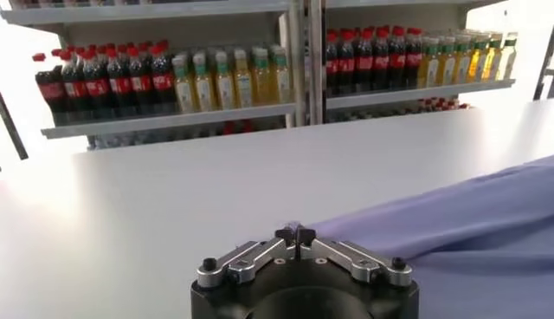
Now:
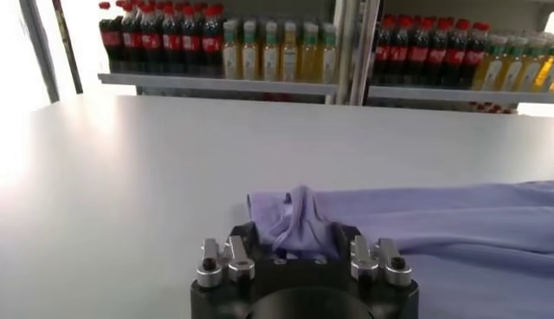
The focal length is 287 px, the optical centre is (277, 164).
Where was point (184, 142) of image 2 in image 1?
[154, 196]
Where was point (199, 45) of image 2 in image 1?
[150, 84]
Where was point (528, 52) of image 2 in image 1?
[458, 48]
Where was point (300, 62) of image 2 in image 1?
[256, 86]
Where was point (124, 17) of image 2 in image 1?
[63, 67]
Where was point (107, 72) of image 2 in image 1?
[52, 126]
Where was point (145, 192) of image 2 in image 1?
[120, 267]
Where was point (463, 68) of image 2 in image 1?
[407, 69]
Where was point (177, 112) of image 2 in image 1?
[139, 162]
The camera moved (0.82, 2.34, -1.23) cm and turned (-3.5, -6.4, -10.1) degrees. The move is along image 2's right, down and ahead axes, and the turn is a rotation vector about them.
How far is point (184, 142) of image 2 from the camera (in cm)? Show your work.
Same point in image 1: (154, 196)
Lens distortion: small
With the camera's turn undone = (154, 196) rotated by (3.5, 6.4, 10.1) degrees = (189, 159)
Parallax in y = 159 - 142 = 17 px
Pixels from centre = 159 - 164 = -5 px
Depth = (focal length * move down - pixels from centre * move ahead) / parallax = (287 * 2.34 - (-5) * (-1.23)) / 17 = (671.58 - 6.15) / 17 = 665.43 / 17 = 39.1 cm
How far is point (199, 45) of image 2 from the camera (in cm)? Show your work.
Same point in image 1: (150, 84)
Lens distortion: small
With the camera's turn undone = (150, 84) rotated by (3.5, 6.4, 10.1) degrees = (201, 50)
Parallax in y = 50 - 45 = 5 px, too small to triangulate
Depth ~ 101.9 cm
